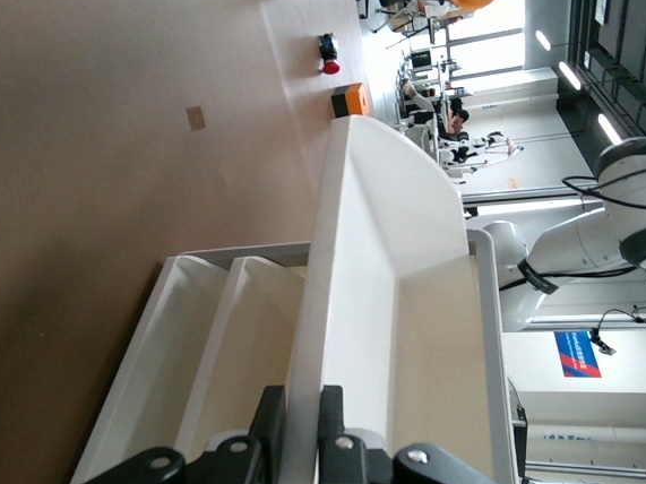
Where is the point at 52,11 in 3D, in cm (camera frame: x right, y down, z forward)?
(-19.3, -16.4, 31.5)

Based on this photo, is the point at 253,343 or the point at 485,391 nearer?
the point at 485,391

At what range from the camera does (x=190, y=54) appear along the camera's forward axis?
1.552 ft

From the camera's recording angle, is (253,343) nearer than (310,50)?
Yes

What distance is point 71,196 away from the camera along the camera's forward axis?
0.318 m

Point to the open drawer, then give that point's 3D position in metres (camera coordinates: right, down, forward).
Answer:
(418, 343), at (0.076, 0.081, 0.350)

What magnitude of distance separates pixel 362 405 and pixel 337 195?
5.07 inches

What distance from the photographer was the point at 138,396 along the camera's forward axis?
342mm

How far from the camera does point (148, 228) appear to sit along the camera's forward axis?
0.393 m

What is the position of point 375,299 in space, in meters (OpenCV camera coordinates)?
(0.036, 0.039, 0.300)

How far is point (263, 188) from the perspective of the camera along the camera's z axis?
0.621 meters

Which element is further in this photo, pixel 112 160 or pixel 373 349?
pixel 112 160

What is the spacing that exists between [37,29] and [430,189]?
29.0cm

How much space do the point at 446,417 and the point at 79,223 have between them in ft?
0.986

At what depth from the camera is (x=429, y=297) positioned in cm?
34.8

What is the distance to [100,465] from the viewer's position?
0.305 metres

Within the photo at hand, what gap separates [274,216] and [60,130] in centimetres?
36.1

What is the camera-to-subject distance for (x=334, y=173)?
8.80 inches
